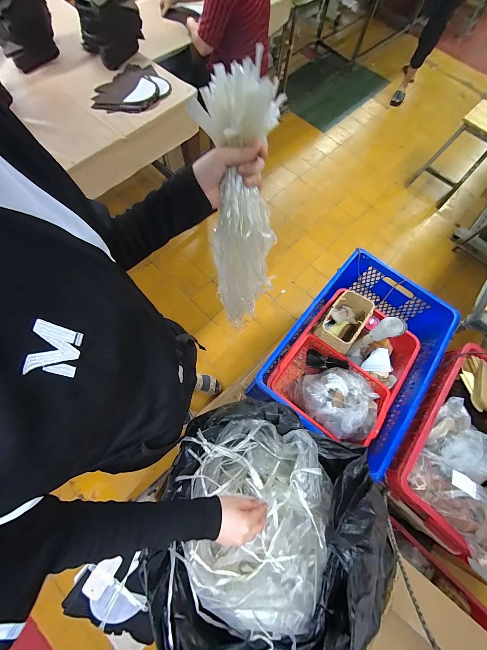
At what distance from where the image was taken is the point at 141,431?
0.387 m

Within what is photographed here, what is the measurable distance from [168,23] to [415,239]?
6.699ft

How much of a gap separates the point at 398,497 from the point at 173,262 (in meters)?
1.673

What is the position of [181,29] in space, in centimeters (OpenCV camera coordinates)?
(-33.0, -156.9, 128.4)

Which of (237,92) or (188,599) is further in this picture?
(188,599)

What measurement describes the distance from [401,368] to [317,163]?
183.0 cm

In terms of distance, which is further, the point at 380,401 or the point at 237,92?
the point at 380,401

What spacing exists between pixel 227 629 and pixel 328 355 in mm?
832

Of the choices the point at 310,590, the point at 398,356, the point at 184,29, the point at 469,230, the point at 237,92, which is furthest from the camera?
the point at 469,230

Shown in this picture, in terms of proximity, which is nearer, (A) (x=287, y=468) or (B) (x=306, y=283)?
(A) (x=287, y=468)

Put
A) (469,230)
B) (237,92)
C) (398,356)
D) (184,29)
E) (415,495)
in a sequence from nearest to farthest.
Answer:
(237,92), (415,495), (398,356), (184,29), (469,230)

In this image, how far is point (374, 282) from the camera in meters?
1.130

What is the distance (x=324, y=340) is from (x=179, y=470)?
706mm

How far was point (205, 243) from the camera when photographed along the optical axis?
5.561 ft

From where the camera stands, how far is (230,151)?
0.334 metres

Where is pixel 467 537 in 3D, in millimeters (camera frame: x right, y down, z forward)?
(623, 593, 690)

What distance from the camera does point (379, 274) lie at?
42.78 inches

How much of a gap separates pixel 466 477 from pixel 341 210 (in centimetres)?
175.6

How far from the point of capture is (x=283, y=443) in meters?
0.652

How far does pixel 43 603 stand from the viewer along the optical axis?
3.677ft

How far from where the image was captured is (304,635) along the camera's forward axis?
18.62 inches

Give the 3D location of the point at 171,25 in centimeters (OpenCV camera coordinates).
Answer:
(-38.9, -162.0, 130.6)

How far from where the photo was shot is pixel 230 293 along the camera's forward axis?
64.5 centimetres
